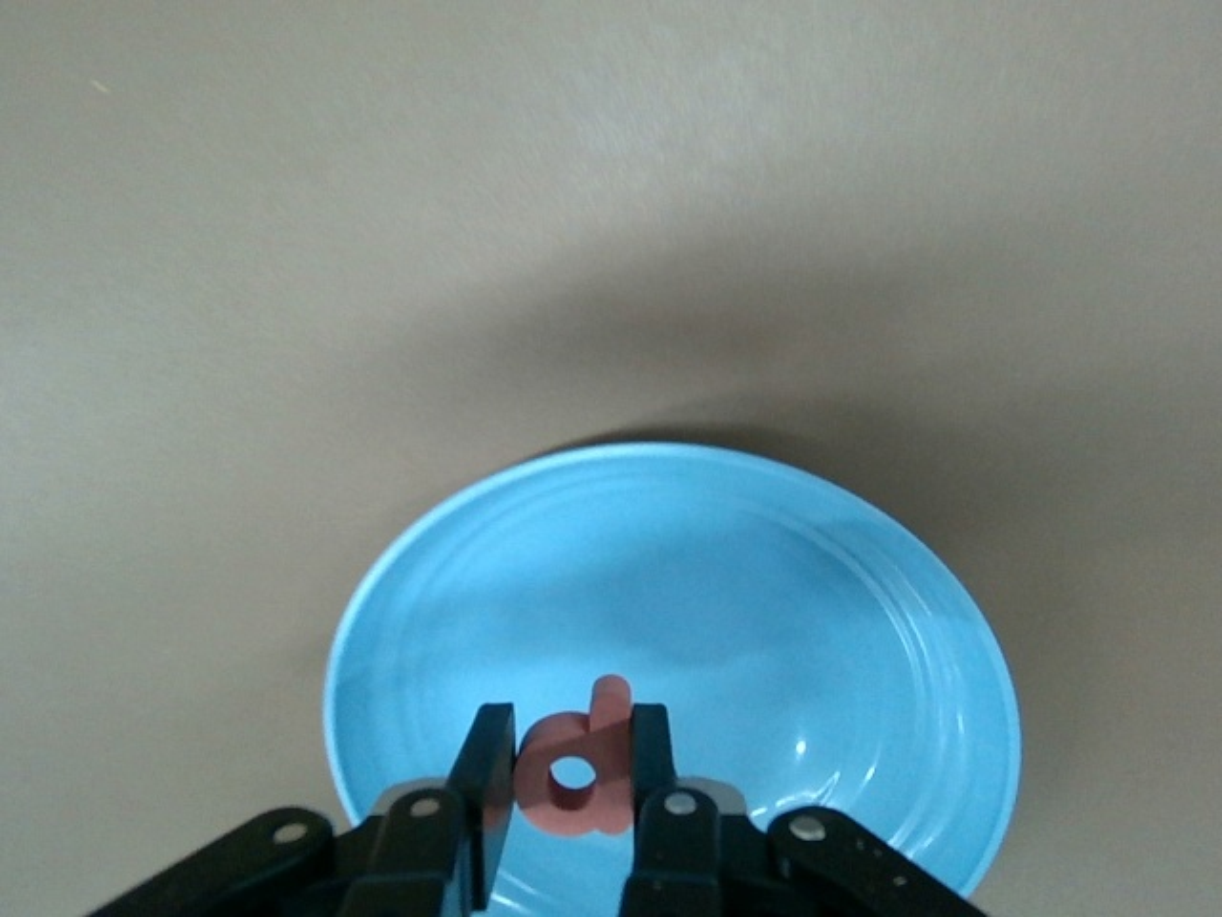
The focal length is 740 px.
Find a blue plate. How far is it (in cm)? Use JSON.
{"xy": [825, 667], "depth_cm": 21.6}
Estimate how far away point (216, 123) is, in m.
0.190
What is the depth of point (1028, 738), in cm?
22.4
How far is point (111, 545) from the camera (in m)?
0.232
